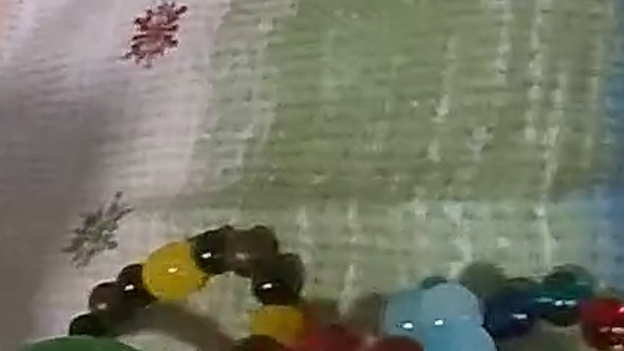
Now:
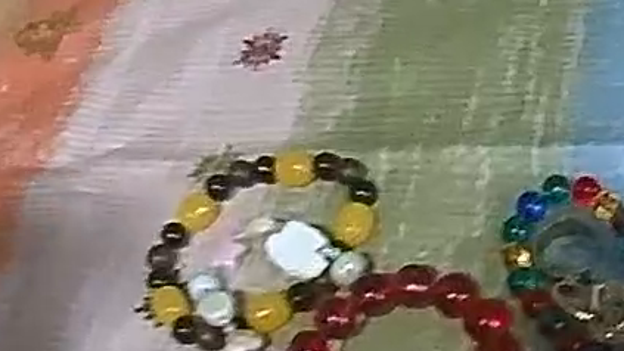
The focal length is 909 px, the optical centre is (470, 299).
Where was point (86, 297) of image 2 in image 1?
out of view
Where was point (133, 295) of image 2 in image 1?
out of view
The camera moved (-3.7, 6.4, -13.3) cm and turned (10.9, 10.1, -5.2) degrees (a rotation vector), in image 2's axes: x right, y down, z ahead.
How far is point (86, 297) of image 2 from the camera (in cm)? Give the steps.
Match in image 1: out of view, so can't triangulate
Depth ≈ 31.4 cm
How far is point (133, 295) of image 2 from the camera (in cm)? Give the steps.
Match in image 1: out of view, so can't triangulate
Depth ≈ 30.9 cm
